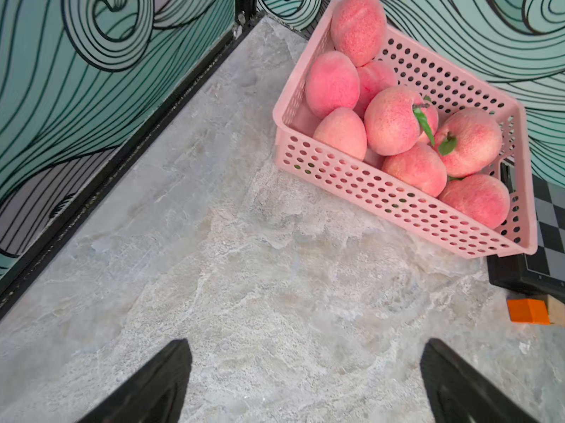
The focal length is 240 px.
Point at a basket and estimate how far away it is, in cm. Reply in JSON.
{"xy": [455, 89], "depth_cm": 39.9}
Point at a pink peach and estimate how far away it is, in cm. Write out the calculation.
Position in the image: (417, 166)
Endpoints: (397, 154), (446, 179)
Size in the image = sqrt((446 - 397)**2 + (179 - 154)**2) = 55 px
Real size ~ 7.0 cm
Depth = focal length * real size / size in the image = 240 * 7.0 / 55 = 30.5 cm
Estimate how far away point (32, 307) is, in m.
0.220
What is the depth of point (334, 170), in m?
0.293
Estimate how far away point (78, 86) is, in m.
0.233
